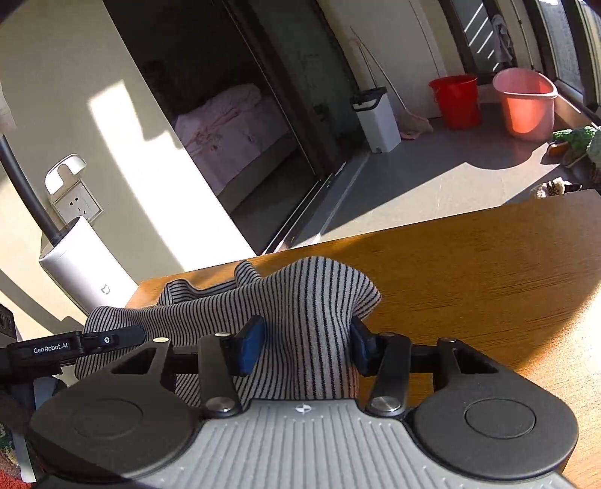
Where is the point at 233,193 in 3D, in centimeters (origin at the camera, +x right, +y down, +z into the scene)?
(-42.9, -39.2, 166.7)

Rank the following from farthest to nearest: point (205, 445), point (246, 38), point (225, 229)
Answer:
point (246, 38) > point (225, 229) > point (205, 445)

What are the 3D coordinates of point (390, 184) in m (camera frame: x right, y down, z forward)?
(0.428, -0.358, 1.311)

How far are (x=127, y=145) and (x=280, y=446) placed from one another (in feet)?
2.420

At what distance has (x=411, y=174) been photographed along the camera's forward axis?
4.258 ft

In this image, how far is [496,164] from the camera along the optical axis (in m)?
1.047

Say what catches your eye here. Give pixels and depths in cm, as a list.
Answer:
- table (470, 282): 15.5 cm

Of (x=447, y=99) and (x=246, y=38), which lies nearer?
(x=246, y=38)

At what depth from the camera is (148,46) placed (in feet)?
3.403

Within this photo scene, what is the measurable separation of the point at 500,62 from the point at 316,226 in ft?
5.546

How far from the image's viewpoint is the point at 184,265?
70.0 cm

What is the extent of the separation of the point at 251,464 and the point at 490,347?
0.133 meters

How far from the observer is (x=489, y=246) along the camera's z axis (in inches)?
6.50

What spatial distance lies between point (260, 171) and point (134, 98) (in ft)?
4.200

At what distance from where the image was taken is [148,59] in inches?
42.37

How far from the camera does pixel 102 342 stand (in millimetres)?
194

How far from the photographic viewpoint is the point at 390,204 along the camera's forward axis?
3.924ft

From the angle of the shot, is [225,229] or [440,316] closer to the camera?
[440,316]
